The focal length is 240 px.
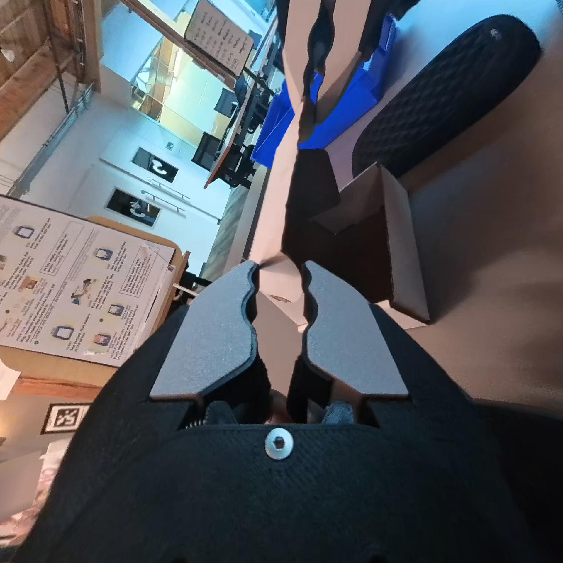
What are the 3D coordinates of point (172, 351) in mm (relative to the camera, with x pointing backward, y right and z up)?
(-75, -35, -22)

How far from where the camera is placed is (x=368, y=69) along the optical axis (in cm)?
33.7

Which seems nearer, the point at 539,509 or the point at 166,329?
the point at 166,329

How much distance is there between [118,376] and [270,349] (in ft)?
1.037

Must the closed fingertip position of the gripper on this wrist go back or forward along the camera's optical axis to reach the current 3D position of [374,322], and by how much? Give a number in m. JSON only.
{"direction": "back", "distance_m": 0.059}

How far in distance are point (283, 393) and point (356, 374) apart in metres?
0.268

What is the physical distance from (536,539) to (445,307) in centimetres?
12.4

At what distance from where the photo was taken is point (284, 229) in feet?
0.463

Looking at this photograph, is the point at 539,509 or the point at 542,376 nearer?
the point at 539,509

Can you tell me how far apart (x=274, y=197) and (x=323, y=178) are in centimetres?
10.8

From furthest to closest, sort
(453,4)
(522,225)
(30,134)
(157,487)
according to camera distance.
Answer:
(30,134), (453,4), (522,225), (157,487)

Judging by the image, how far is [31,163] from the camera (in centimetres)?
352.7

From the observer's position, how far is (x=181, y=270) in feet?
5.579

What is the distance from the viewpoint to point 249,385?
73 millimetres

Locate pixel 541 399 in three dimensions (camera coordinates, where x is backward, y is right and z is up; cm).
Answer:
(-12.7, 14.0, -6.4)

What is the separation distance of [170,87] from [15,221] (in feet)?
19.154

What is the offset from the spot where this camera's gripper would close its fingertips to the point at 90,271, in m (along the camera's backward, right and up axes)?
(-0.368, -0.413, 0.013)

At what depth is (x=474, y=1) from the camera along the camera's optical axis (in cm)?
28.1

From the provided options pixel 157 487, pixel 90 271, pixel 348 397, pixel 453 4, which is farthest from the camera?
pixel 90 271

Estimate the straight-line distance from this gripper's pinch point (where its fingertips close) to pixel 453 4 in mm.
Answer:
451

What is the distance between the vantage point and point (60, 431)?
2.102 meters

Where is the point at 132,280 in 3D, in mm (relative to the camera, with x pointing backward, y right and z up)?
(-535, -337, 2)

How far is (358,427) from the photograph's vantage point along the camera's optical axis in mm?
52

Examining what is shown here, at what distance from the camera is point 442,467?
4.9cm

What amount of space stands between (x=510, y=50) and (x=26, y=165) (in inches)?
217.61

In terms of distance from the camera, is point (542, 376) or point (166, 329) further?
point (542, 376)

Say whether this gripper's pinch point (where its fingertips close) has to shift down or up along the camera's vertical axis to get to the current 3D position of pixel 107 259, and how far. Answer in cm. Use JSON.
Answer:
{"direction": "up", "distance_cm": 4.1}
